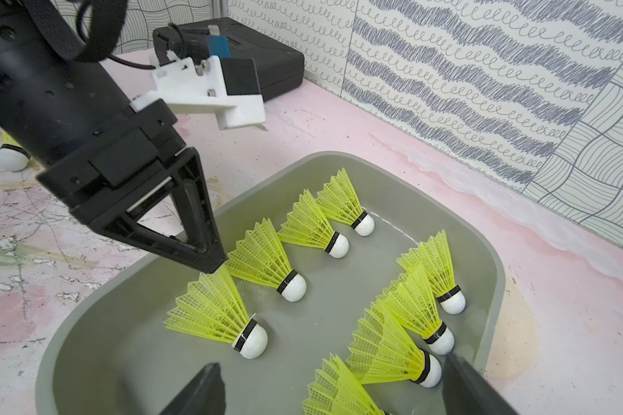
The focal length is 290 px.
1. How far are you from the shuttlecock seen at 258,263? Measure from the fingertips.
19.8 centimeters
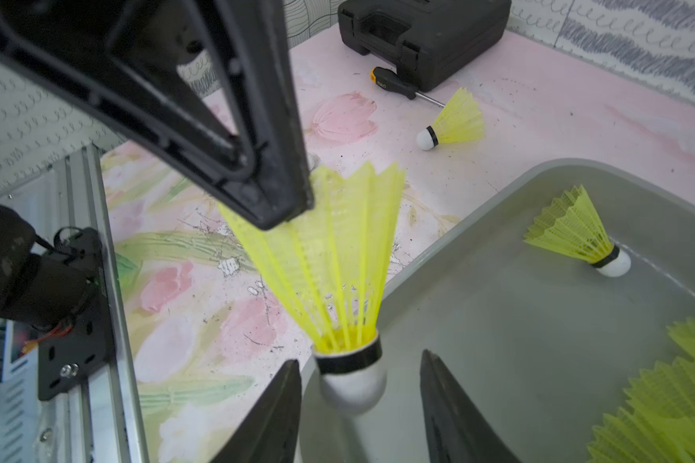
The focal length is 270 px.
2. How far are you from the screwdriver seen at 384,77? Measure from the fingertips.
42.2 centimeters
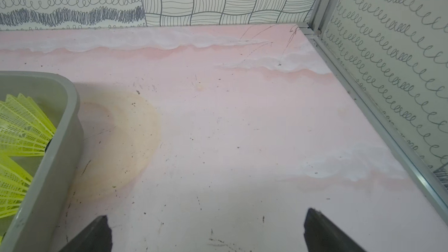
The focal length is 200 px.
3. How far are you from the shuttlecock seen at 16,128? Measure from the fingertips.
20.7 centimeters
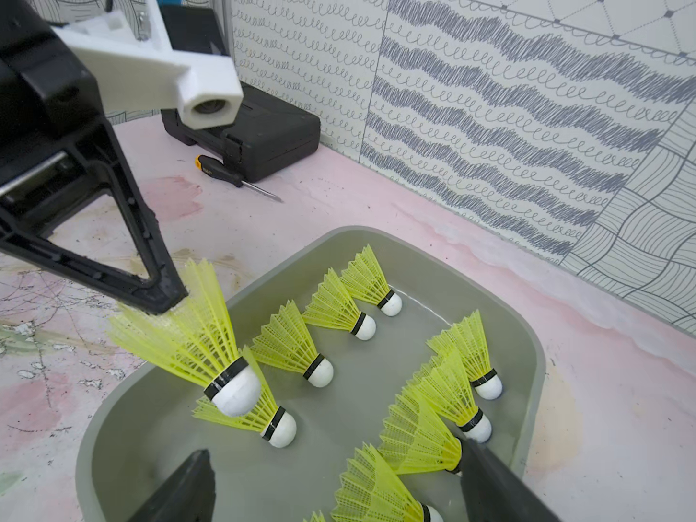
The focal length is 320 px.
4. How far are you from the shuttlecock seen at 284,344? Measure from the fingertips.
20.4 centimeters
